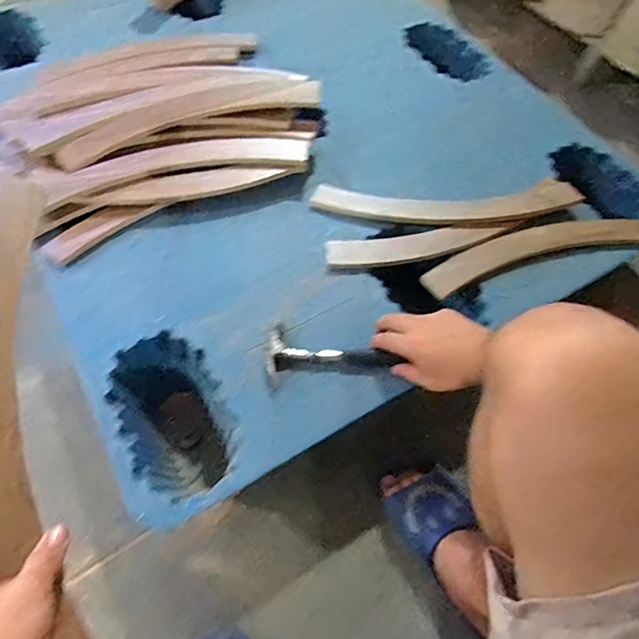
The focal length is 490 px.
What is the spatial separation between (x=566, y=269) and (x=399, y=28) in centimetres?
68.2

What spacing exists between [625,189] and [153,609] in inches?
39.73

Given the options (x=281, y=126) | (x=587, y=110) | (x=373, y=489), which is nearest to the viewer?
(x=373, y=489)

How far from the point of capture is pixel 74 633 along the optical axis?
41.5cm

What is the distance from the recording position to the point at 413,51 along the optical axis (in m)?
1.044

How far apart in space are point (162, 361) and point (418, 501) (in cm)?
41.5

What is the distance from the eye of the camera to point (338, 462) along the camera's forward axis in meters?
0.744

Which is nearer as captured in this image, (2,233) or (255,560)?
(2,233)

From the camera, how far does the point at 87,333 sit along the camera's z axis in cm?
68.9

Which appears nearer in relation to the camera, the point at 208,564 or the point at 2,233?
the point at 2,233

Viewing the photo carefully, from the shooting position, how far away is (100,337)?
0.688 metres

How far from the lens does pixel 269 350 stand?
682 millimetres

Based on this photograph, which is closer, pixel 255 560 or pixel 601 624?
pixel 601 624

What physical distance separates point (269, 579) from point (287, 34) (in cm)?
111.8

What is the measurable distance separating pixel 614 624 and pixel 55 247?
2.589ft

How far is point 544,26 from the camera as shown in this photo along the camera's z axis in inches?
47.60

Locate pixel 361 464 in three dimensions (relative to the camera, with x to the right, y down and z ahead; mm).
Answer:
(63, 214, 745)

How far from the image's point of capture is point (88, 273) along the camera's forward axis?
2.447 ft

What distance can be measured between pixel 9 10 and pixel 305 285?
96.7cm

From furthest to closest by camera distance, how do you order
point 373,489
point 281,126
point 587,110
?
point 587,110 > point 281,126 > point 373,489

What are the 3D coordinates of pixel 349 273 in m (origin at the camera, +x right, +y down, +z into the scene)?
(0.046, -0.072, 0.751)

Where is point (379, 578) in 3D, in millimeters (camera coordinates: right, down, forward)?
(81, 350, 690)

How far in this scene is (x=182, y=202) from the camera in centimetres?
83.0
